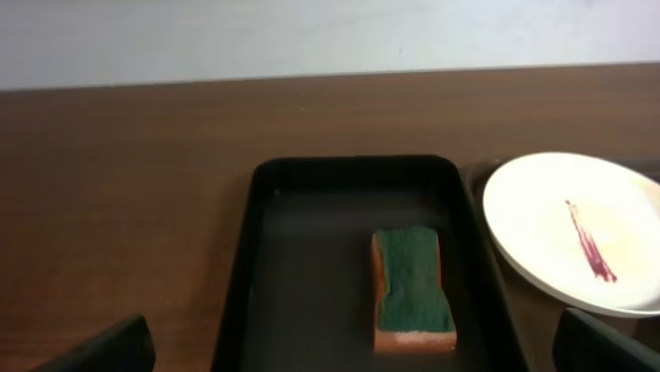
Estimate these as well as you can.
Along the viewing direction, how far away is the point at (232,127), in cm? Around 51.5 cm
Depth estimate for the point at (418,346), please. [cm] Around 27.0 cm
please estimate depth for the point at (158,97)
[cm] Around 57.9 cm
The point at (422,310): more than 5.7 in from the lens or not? Yes
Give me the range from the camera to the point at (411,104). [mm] Around 548 mm
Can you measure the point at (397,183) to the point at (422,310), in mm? Around 157 mm
